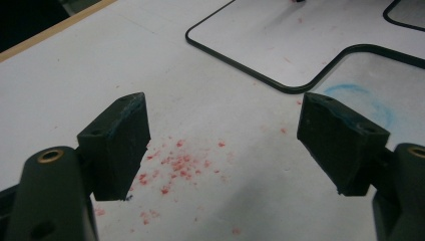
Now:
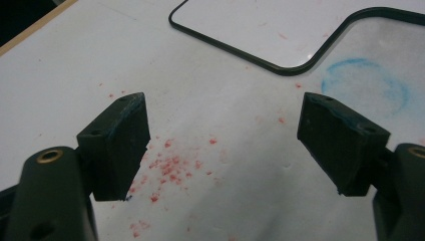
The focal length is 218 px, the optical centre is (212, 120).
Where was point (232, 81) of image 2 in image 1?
[240, 94]
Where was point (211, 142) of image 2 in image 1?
[220, 144]
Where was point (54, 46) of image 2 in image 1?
[73, 49]
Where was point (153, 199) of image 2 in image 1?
[164, 191]
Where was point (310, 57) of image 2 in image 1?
[310, 80]
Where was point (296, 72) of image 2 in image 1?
[297, 91]
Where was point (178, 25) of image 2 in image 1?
[194, 42]
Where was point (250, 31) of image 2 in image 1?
[258, 53]
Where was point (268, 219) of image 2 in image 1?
[268, 214]
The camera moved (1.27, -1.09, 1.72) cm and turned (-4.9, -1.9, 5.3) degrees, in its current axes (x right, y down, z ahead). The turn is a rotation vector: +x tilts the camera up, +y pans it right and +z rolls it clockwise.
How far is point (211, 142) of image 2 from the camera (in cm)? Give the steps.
Same point in image 1: (220, 144)
Lens distortion: small
Corrected for the turn = (220, 144) rotated by (4.9, 1.9, -5.3) degrees = (228, 124)
Disparity in y = 124 - 142 = -18 px
Pixels from centre = 124 - 120 = 4 px
Depth = (focal length · move down - pixels from centre · move ahead) / disparity = (218 · (-1.09) - 4 · 1.72) / (-18) = (-237.62 - 6.88) / (-18) = -244.5 / (-18) = 13.6 cm
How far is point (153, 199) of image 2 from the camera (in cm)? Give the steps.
Same point in image 1: (164, 191)
Lens distortion: small
Corrected for the turn = (164, 191) rotated by (4.9, 1.9, -5.3) degrees = (178, 174)
Disparity in x = 178 - 153 = 25 px
Pixels from centre = 178 - 212 = -34 px
Depth = (focal length · move right - pixels from centre · move ahead) / disparity = (218 · 1.27 - (-34) · 1.72) / 25 = (276.86 - (-58.48)) / 25 = 335.34 / 25 = 13.4 cm
